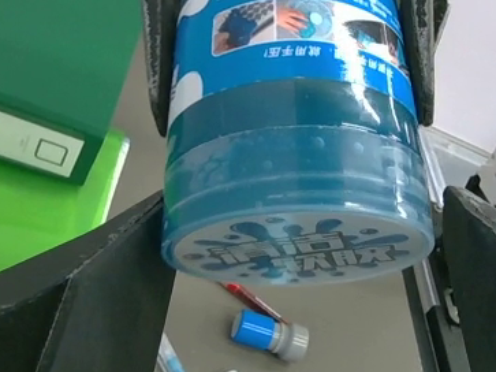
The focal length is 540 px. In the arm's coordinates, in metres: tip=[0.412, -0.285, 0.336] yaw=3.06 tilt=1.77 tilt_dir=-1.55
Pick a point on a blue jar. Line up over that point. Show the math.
Blue jar: at (297, 182)
Where the gripper would land: (309, 200)
Error right in the image ≈ -0.018 m
Error up in the image ≈ -0.032 m (measured in the arm's xy plane; from this camera angle, the point appears above the landing spot)
Image right, in the arm's axes = (cos(yaw), sin(yaw)) = (cos(3.06), sin(3.06)) = (-0.997, 0.082)
Image up, in the arm's axes = (-sin(yaw), cos(yaw)) = (-0.082, -0.997)
Move = error right * image right + error up * image up = -0.018 * (-0.997, 0.082) + (-0.032) * (-0.082, -0.997) = (0.021, 0.030) m
New position = tip + move = (0.412, -0.285) + (0.021, 0.030) = (0.433, -0.255) m
Length of the move = sqrt(0.021^2 + 0.030^2) = 0.037 m
Lined up already (within 0.02 m)? 0.037 >= 0.02, so no
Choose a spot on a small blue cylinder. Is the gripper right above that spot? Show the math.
Small blue cylinder: at (254, 328)
Where the gripper would land: (309, 200)
Error right in the image ≈ 0.094 m (measured in the arm's xy plane; from this camera angle, the point appears left of the landing spot)
Error up in the image ≈ 0.155 m (measured in the arm's xy plane; from this camera angle, the point appears below the landing spot)
Image right, in the arm's axes = (cos(yaw), sin(yaw)) = (cos(3.06), sin(3.06)) = (-0.997, 0.082)
Image up, in the arm's axes = (-sin(yaw), cos(yaw)) = (-0.082, -0.997)
Move = error right * image right + error up * image up = 0.094 * (-0.997, 0.082) + 0.155 * (-0.082, -0.997) = (-0.106, -0.147) m
New position = tip + move = (0.412, -0.285) + (-0.106, -0.147) = (0.306, -0.432) m
Length of the move = sqrt((-0.106)^2 + (-0.147)^2) = 0.181 m
Lined up (within 0.02 m)? 0.181 >= 0.02, so no
